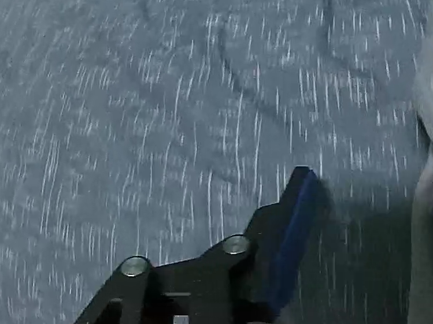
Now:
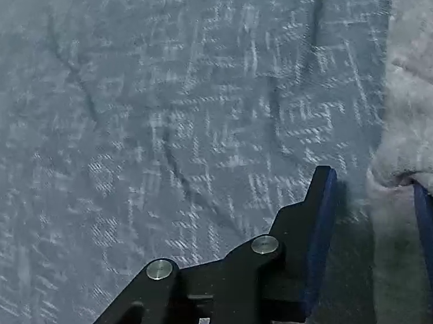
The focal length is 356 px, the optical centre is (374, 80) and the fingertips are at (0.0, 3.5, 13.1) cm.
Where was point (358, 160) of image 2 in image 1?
[401, 67]
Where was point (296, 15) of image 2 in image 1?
out of view
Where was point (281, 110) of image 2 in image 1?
[334, 19]
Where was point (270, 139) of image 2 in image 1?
[322, 43]
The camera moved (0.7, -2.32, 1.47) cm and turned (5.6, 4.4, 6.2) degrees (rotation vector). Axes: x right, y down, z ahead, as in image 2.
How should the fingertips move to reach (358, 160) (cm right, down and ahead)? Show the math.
Same point in image 1: (401, 67)
Lens distortion: small
With the camera's turn undone = (401, 67) rotated by (-5.6, -4.4, -6.2) degrees = (374, 100)
Shift in y = 100 − 160 = -60 px
Pixels from centre = 100 − 80 = 20 px
Depth = (focal length × move down − pixels from centre × move ahead) ÷ shift = (356 × (-2.32) − 20 × 1.47) ÷ (-60) = (-825.92 − 29.4) ÷ (-60) = -855.32 ÷ (-60) = 14.3 cm
Right of the camera = (x − centre x) × depth ÷ focal length = (358 − 374) × 14.3 ÷ 356 = -0.6 cm
Down from the camera = (y − centre y) × depth ÷ focal length = (160 − 80) × 14.3 ÷ 356 = 3.2 cm
Offset = (right, down, depth) − fingertips = (-0.6, 3.2, 14.3) − (0.0, 3.5, 13.1) = (-0.6, -0.3, 1.2) cm
Between the fingers? maybe
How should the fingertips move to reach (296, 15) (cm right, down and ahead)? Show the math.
Same point in image 1: out of view, so can't triangulate
Depth by eye ≈ 18.5 cm
Right of the camera ≈ -4.2 cm
Down from the camera ≈ -3.5 cm
Offset = (right, down, depth) − fingertips = (-4.2, -3.5, 18.5) − (0.0, 3.5, 13.1) = (-4.2, -7.0, 5.4) cm
Between the fingers? no
